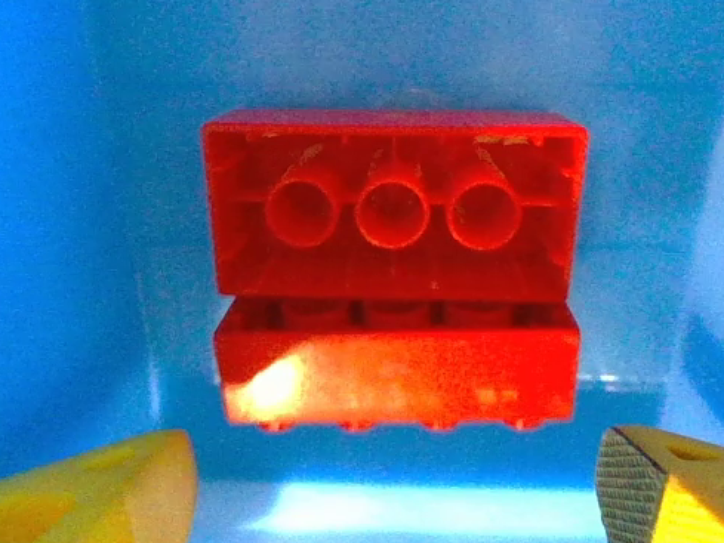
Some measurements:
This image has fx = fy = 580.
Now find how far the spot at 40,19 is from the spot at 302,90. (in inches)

1.9 inches

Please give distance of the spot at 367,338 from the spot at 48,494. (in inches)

1.9 inches

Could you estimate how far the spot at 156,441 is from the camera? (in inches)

3.4 inches

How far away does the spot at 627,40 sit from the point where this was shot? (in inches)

4.2 inches

